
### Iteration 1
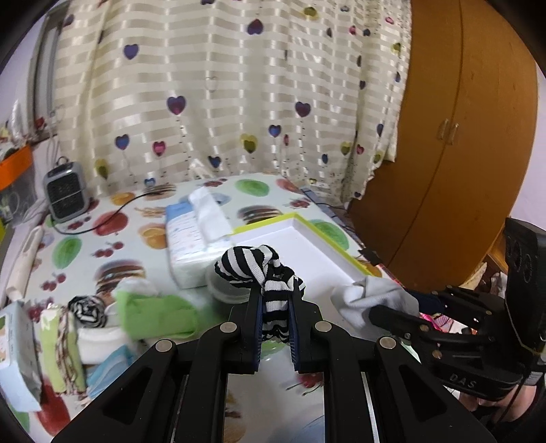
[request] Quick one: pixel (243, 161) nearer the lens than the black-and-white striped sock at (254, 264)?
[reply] no
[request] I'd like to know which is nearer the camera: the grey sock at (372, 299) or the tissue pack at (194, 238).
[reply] the grey sock
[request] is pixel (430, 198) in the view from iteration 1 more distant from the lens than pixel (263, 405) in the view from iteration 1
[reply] yes
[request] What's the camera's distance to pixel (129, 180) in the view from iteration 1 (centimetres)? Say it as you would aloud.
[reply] fifty-two centimetres

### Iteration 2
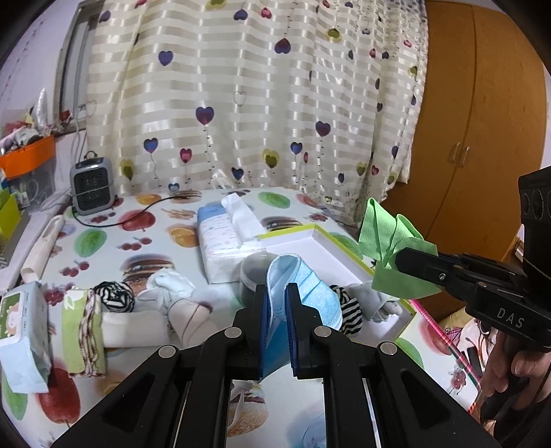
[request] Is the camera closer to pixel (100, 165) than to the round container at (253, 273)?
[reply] no
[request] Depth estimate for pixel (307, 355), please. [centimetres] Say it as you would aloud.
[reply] seven centimetres
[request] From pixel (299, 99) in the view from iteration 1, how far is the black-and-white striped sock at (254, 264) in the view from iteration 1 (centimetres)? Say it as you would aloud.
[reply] seventy-six centimetres
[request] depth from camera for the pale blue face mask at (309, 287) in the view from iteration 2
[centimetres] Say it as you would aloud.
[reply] thirteen centimetres
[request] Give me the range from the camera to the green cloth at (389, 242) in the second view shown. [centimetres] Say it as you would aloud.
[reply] fourteen centimetres
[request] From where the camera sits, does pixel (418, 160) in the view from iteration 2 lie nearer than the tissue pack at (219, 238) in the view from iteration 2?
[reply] no
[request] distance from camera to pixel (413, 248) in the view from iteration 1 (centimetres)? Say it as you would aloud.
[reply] eighty-eight centimetres
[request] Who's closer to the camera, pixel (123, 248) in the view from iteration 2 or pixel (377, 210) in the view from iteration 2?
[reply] pixel (377, 210) in the view from iteration 2
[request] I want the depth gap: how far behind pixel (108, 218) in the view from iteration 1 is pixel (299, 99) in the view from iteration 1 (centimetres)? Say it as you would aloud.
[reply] thirty-one centimetres
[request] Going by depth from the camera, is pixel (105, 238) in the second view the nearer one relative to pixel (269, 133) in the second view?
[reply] yes
